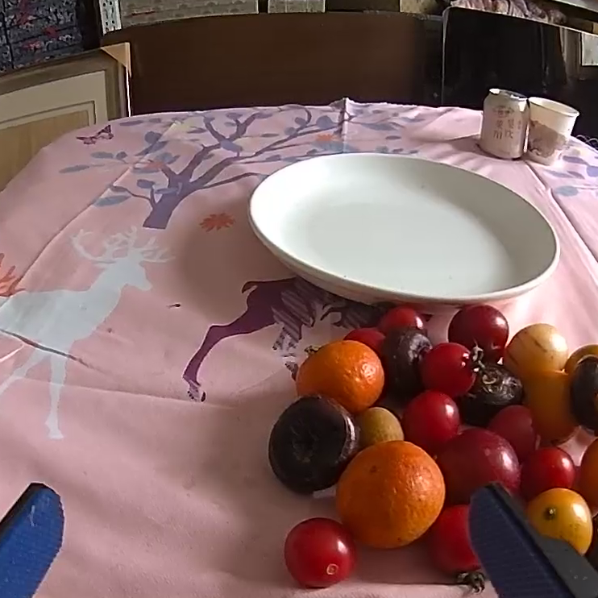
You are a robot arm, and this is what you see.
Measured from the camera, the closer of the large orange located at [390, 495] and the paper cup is the large orange.
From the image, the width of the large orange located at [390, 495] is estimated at 45 mm.
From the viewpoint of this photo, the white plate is 417 mm away.
